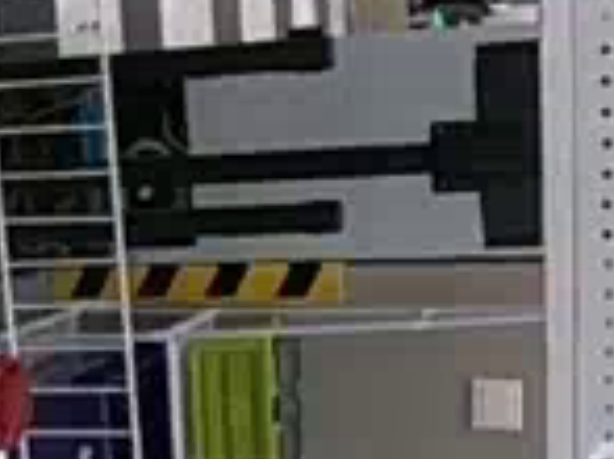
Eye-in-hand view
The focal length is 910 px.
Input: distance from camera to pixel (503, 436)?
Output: 2166mm
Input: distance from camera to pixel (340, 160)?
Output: 1439mm
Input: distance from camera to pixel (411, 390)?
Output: 2225mm
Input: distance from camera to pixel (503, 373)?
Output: 2156mm
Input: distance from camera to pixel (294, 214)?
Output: 1746mm
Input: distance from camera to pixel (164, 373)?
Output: 2020mm
